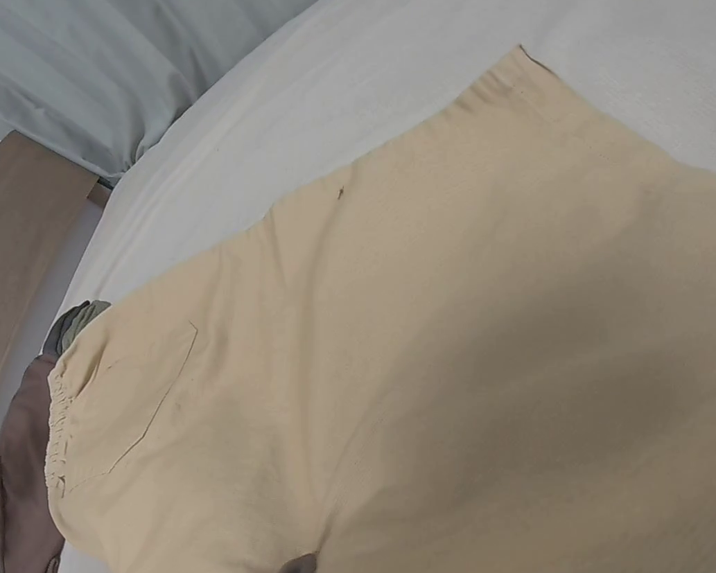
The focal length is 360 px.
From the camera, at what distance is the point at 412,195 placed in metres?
0.195

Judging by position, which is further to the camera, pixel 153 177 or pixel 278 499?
pixel 153 177

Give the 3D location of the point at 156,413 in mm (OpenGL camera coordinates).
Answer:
(-134, -79, -204)

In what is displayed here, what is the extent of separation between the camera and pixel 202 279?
263mm

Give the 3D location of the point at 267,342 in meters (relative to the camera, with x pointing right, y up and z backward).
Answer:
(-0.051, -0.030, -0.195)

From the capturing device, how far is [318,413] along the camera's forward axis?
0.148 metres

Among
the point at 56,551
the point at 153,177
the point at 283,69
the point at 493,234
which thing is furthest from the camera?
the point at 153,177

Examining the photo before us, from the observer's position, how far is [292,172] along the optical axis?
31.1 cm

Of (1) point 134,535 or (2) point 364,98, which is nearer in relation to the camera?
(1) point 134,535

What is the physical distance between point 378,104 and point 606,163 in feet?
0.647

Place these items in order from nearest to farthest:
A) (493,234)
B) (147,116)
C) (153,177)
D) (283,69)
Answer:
(493,234)
(283,69)
(153,177)
(147,116)

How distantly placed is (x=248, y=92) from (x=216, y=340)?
22.56 inches

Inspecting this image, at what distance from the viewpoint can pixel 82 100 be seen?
990 millimetres

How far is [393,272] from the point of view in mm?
171

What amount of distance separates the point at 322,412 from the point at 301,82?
1.464ft

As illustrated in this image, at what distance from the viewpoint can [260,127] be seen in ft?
1.464

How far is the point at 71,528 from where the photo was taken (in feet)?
0.600

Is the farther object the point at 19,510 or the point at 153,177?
the point at 153,177

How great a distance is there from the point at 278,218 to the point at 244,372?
113mm

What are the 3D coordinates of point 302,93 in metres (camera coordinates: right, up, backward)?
(-0.062, 0.237, -0.424)

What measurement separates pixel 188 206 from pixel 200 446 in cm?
38.0

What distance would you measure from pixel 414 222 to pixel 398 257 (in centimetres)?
2.2

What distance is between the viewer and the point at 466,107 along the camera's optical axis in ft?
0.694
